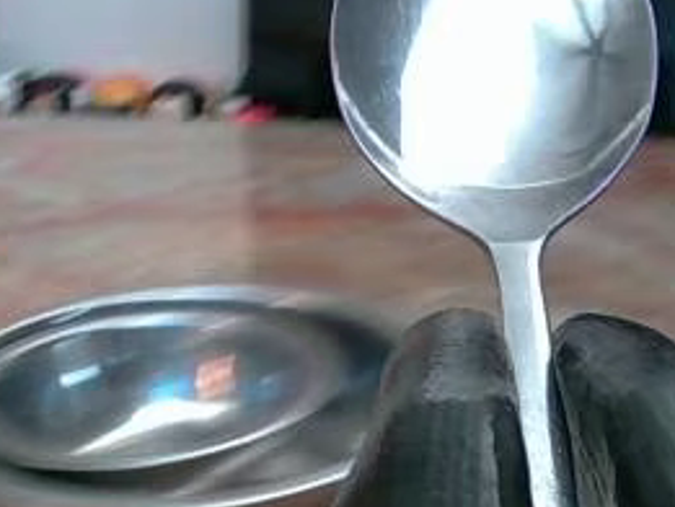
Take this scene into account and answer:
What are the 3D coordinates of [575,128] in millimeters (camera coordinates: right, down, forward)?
(28, -15, 120)

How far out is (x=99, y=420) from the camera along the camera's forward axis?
0.36m

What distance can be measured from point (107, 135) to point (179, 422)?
675 mm

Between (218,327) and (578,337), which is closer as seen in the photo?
(578,337)

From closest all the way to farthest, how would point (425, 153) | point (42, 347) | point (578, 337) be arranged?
point (578, 337), point (425, 153), point (42, 347)

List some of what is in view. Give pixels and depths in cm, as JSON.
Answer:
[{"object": "spoon", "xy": [495, 16], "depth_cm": 12.4}, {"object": "steel bowl", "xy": [153, 415], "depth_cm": 36.4}]

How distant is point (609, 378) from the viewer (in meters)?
0.08

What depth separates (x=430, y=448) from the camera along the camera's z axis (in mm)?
69

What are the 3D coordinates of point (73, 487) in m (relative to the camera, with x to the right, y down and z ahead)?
(-0.070, 0.063, 0.285)

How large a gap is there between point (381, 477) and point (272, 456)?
23.7 cm

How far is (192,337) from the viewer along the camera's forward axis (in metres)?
0.38

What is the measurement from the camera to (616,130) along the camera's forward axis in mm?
121

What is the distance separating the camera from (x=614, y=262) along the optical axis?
2.045 feet

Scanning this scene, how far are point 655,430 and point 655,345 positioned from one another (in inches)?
0.64

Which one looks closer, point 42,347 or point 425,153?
point 425,153

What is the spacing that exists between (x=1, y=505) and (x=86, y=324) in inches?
4.29

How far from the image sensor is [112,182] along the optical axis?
83.8cm

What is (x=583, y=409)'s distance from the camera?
80 millimetres
